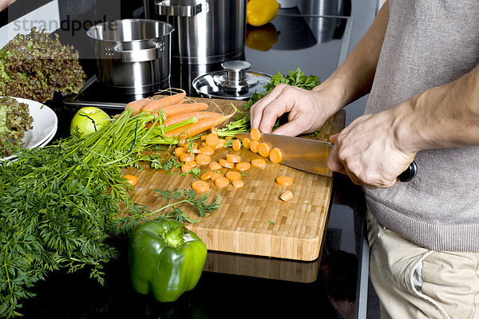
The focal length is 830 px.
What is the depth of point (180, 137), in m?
1.511
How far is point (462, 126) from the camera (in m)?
1.143
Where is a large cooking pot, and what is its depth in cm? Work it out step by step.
Location: (132, 53)
Edge pixels: (86, 33), (169, 62)
Size in the image = √((169 − 86)² + (62 − 33)²) = 88 px
Actual size ≈ 18.3 cm
Depth = focal length × actual size ÷ size in the image = 830 × 18.3 ÷ 88 = 172.6 cm
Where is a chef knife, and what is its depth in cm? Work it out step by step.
Location: (310, 154)
Edge pixels: (235, 136), (413, 176)
Size in the image = √((413 − 235)² + (176 − 136)²) = 182 px
Actual size ≈ 31.1 cm
Depth = focal length × actual size ÷ size in the image = 830 × 31.1 ÷ 182 = 141.8 cm
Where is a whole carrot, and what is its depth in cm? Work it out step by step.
Location: (197, 127)
Edge pixels: (167, 135), (232, 115)
Size in the image = √((232 − 167)² + (135 − 115)²) = 68 px
Actual size ≈ 12.7 cm
Depth = focal length × actual size ÷ size in the image = 830 × 12.7 ÷ 68 = 155.0 cm
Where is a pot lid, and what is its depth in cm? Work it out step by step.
Location: (231, 81)
Edge pixels: (193, 85), (271, 77)
Size in the image = √((271 − 193)² + (85 − 77)²) = 78 px
Actual size ≈ 17.0 cm
Depth = focal length × actual size ÷ size in the image = 830 × 17.0 ÷ 78 = 180.9 cm
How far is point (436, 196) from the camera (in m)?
1.267
